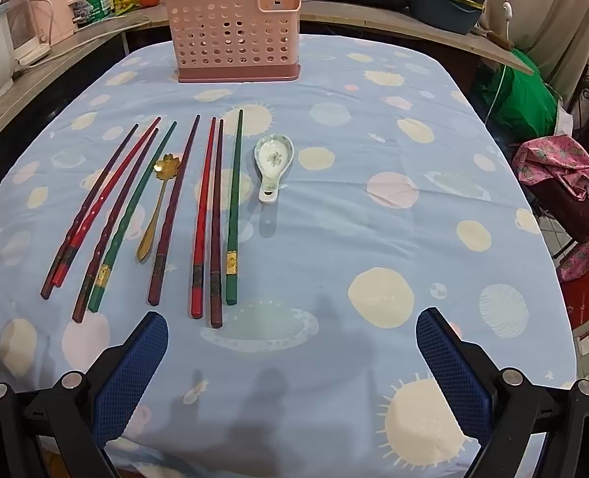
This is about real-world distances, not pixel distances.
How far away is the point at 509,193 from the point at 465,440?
25.4cm

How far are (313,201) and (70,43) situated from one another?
0.718 m

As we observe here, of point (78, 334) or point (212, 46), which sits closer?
point (78, 334)

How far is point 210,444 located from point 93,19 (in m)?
1.059

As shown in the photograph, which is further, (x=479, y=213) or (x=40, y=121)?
(x=40, y=121)

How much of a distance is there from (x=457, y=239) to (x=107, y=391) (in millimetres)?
259

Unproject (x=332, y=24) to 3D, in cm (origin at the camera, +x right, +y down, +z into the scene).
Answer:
(8.9, -49.7, 58.3)

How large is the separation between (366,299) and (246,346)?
8.7 cm

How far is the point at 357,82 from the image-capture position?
394 mm

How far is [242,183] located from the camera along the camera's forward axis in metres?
0.269

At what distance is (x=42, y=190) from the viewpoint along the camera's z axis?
269 mm

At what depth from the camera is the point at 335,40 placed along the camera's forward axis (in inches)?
20.58

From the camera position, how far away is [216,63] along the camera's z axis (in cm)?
37.5

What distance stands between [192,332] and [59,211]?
0.207 meters

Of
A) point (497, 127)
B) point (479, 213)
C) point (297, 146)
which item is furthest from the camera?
point (497, 127)

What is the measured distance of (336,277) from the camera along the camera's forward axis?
8.50 inches

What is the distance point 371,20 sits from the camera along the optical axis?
0.570 m

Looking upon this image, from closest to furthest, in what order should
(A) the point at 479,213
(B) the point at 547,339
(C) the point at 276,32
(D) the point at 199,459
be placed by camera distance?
(D) the point at 199,459 → (B) the point at 547,339 → (A) the point at 479,213 → (C) the point at 276,32

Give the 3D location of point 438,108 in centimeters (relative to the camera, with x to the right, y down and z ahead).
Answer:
(20.3, -18.1, 36.7)

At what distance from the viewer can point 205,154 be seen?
292mm

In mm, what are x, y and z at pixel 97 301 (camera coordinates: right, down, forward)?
(-150, 49, 195)

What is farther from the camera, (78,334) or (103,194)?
(103,194)

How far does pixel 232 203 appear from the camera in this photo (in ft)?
0.829
